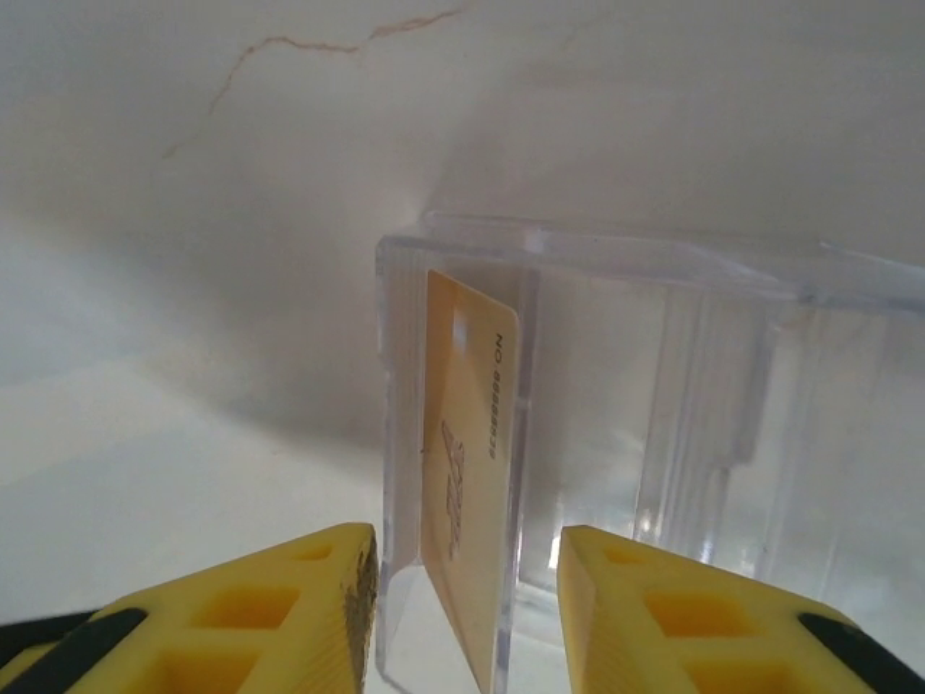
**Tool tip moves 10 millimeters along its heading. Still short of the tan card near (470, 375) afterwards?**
yes

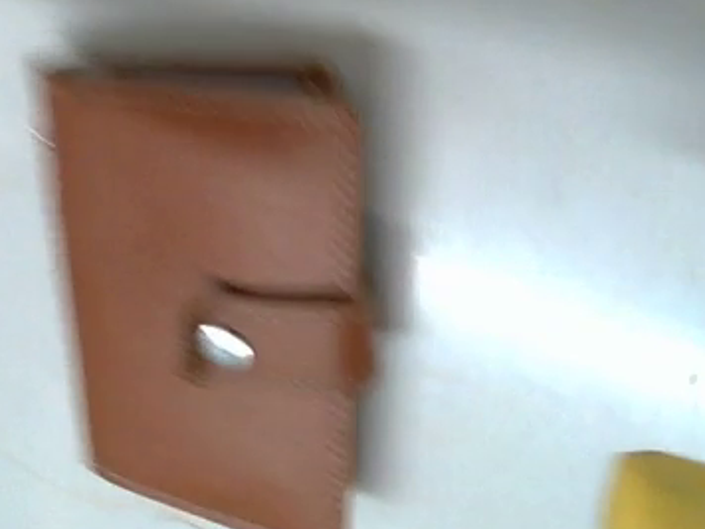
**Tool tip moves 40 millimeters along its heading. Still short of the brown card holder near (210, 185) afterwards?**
yes

